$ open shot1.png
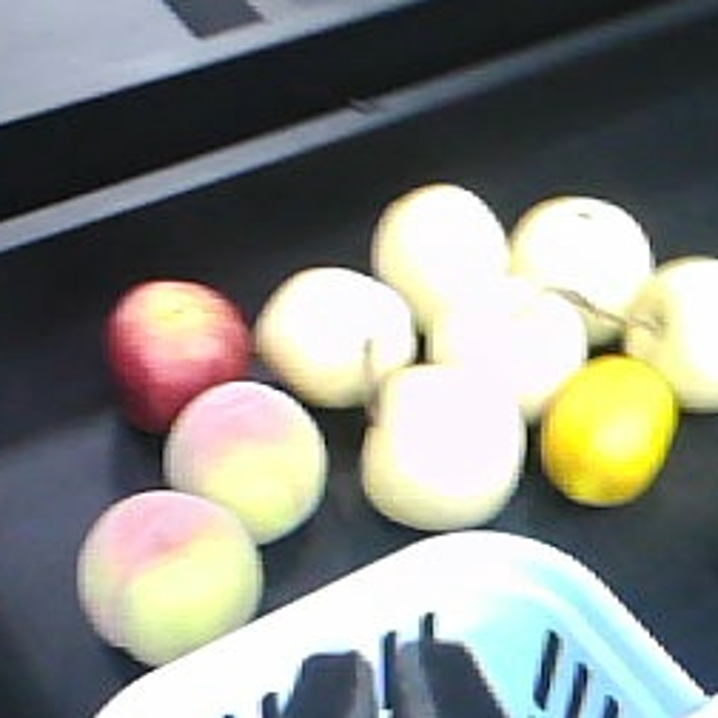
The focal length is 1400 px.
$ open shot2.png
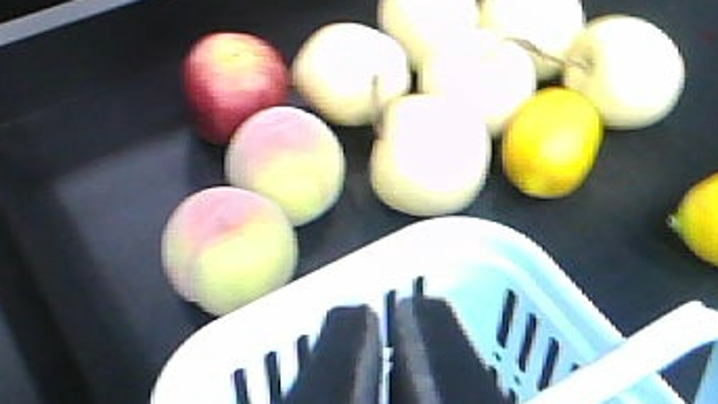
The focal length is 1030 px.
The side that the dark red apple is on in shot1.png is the left.
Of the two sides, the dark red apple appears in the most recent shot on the left.
